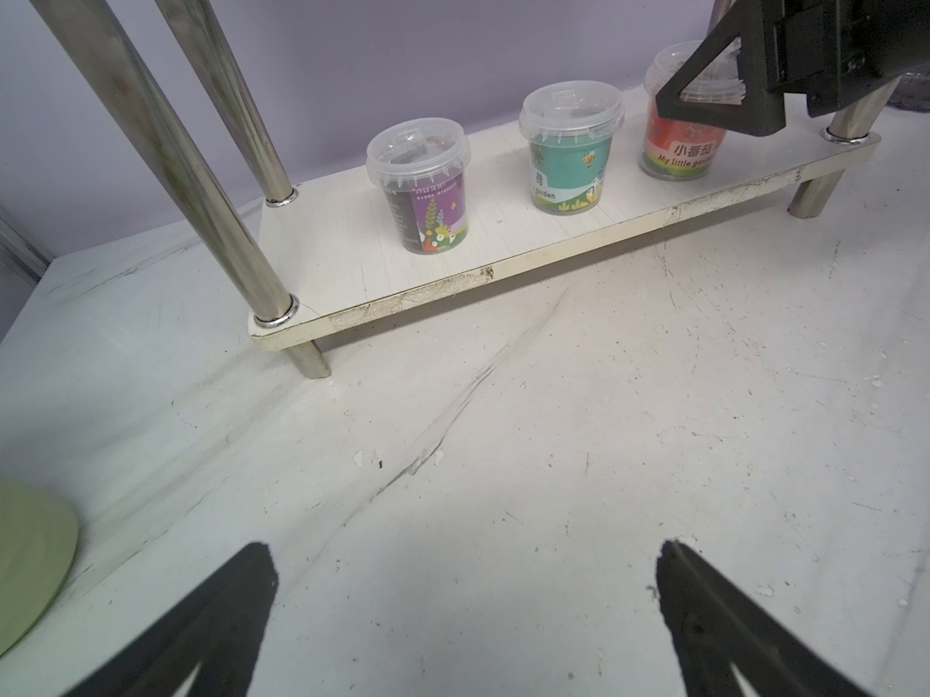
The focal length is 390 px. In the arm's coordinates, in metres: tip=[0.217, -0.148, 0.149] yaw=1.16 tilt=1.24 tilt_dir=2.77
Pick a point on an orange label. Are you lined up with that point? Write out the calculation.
Orange label: pixel (683, 140)
Going straight down, the gripper lands at: (502, 657)
Offset right in the image ≈ 0.155 m
Offset up in the image ≈ 0.264 m
Image right, in the arm's axes = (cos(yaw), sin(yaw)) = (cos(1.16), sin(1.16)) = (0.399, 0.917)
Image up, in the arm's axes = (-sin(yaw), cos(yaw)) = (-0.917, 0.399)
Move = offset right × image right + offset up × image up = 0.155 × (0.399, 0.917) + 0.264 × (-0.917, 0.399) = (-0.180, 0.247) m
New position = tip + move = (0.217, -0.148) + (-0.180, 0.247) = (0.037, 0.099) m
Length of the move = √((-0.180)² + 0.247²) = 0.306 m
Lined up (within 0.02 m)? 0.306 ≥ 0.02, so no
